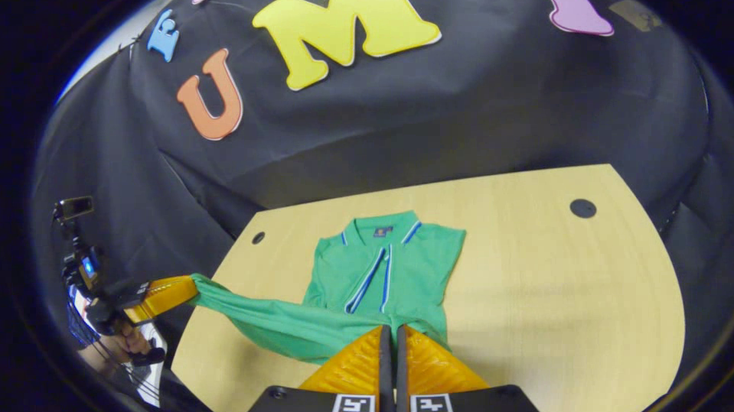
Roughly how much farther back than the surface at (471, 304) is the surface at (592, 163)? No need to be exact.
8 centimetres
